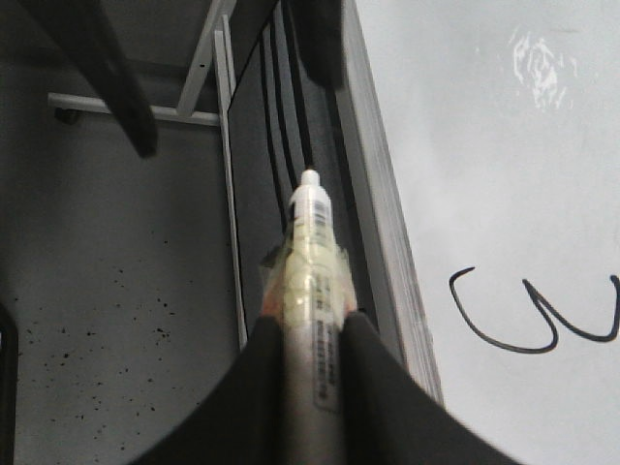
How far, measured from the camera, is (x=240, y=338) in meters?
0.678

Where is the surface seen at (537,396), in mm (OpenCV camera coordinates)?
(121, 94, 259)

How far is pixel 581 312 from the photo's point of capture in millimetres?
256

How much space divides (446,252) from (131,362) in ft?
2.877

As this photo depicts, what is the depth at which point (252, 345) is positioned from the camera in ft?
0.317

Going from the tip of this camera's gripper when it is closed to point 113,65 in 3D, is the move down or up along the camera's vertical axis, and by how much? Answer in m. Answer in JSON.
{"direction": "up", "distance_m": 0.067}

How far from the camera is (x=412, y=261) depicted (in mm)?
315

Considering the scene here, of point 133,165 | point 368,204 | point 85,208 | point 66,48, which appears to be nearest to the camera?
point 66,48

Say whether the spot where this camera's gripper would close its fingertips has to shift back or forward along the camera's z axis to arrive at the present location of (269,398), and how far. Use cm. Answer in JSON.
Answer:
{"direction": "back", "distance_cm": 3.6}

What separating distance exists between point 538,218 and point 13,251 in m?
1.026

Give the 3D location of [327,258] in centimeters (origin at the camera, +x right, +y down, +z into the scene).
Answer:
(0.4, 1.0, 12.8)

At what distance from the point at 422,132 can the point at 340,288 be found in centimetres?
23.3

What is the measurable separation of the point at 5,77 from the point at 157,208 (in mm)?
457

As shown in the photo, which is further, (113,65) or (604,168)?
(604,168)

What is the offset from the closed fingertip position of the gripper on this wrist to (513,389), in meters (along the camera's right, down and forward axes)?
(0.111, 0.061, 0.149)

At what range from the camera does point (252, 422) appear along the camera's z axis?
7.1 centimetres

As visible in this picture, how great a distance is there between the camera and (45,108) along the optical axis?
112.1 cm

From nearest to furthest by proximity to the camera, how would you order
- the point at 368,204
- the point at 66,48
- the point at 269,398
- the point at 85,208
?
the point at 269,398 → the point at 66,48 → the point at 368,204 → the point at 85,208

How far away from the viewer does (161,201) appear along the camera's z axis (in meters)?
1.152

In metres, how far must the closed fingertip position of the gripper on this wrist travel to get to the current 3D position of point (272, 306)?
0.016

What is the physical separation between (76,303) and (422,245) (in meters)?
0.898

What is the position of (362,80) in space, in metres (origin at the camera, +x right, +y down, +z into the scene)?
(0.038, -0.109, 0.366)

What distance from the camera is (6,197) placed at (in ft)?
3.324

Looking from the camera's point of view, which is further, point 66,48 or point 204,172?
point 204,172

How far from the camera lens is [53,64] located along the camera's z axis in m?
1.160

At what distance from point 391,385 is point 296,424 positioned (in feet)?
0.063

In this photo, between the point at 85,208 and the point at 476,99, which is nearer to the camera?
the point at 476,99
